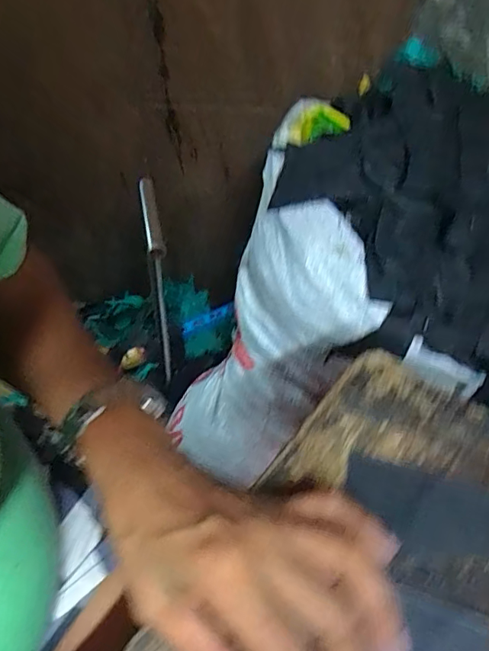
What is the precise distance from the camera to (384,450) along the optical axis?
0.276 meters

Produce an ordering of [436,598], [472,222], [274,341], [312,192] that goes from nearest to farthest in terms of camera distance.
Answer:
[436,598] → [472,222] → [312,192] → [274,341]

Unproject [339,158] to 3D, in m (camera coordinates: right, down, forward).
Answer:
(0.080, -0.139, 0.444)

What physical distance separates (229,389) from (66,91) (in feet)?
1.758

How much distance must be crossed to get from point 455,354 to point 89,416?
318 mm

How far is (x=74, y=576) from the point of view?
1.006 ft

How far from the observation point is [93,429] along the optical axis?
24.1cm

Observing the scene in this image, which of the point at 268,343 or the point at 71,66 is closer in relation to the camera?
the point at 268,343

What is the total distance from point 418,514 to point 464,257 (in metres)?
0.241

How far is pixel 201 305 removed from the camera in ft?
3.450

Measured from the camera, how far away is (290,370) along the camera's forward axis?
592 millimetres

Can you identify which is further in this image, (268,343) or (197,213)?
(197,213)

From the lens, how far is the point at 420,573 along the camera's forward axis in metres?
0.237

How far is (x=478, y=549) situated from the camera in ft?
0.801

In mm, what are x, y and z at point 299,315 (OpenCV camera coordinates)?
(52, -6, 482)

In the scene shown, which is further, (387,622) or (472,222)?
(472,222)

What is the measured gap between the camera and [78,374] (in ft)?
0.894

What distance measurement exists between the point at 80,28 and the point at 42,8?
53mm

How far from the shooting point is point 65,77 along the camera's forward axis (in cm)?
78.2

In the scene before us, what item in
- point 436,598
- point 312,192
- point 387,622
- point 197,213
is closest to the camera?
point 387,622

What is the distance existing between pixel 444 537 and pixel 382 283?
23.5 centimetres

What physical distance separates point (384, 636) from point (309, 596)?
3.5 centimetres

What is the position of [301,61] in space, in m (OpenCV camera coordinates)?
(0.084, -0.396, 0.807)
